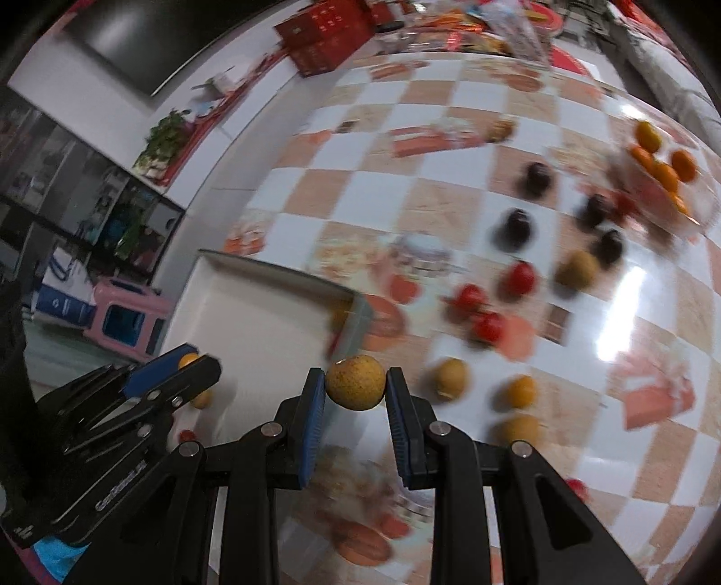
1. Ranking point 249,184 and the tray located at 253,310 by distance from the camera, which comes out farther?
point 249,184
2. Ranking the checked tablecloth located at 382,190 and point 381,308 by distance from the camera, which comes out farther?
the checked tablecloth located at 382,190
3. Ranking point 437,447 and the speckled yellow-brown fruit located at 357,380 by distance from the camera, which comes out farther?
the speckled yellow-brown fruit located at 357,380
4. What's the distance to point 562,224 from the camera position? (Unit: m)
0.166 m
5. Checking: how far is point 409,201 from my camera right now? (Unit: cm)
22.5 cm
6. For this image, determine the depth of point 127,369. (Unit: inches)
5.1 in
